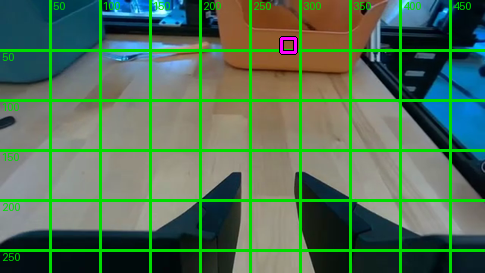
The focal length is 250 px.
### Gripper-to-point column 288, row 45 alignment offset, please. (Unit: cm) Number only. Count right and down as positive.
5.8, -6.2

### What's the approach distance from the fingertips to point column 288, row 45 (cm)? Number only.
32.2

